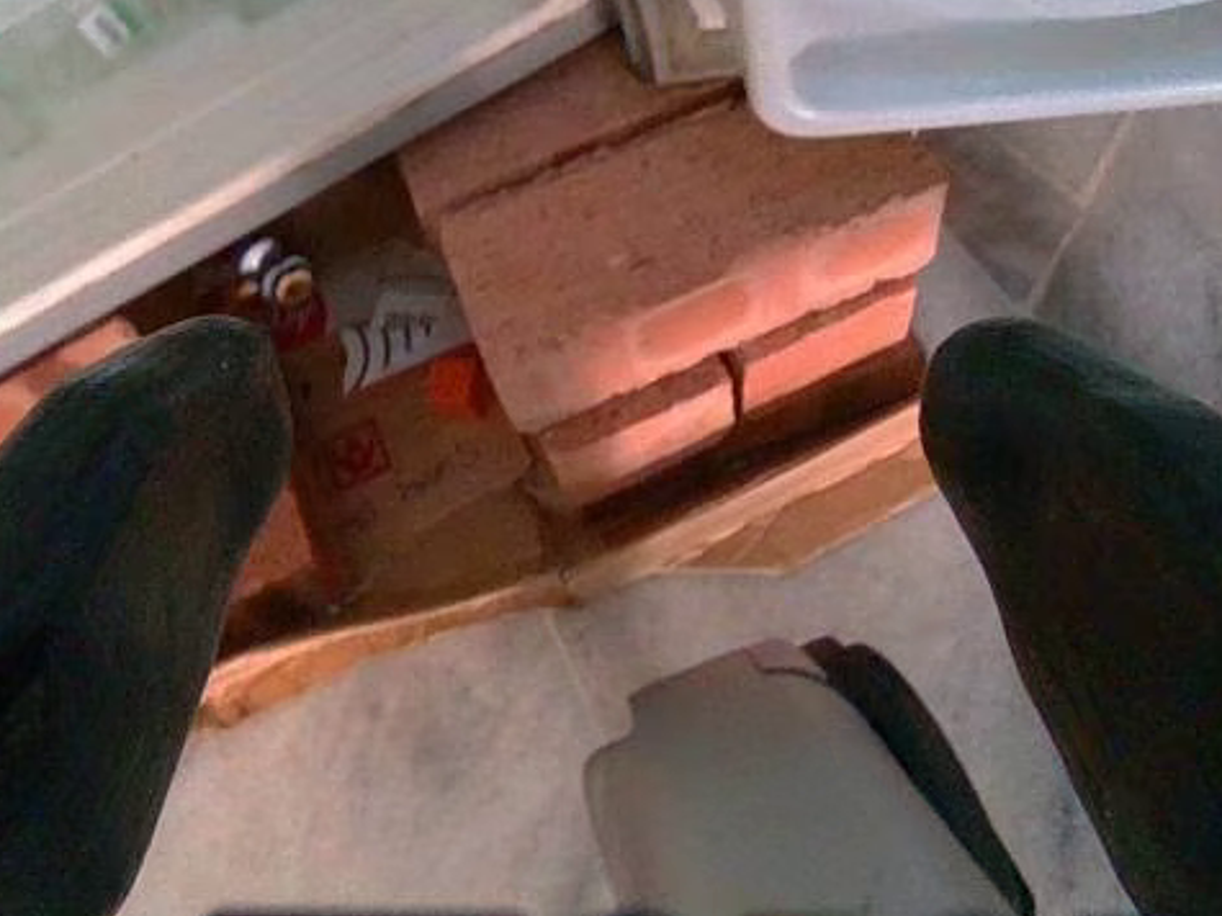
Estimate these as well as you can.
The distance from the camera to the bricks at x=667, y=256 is 16.3 inches.
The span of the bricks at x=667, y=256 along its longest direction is 7.5 inches.
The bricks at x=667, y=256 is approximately 3.8 inches in width.
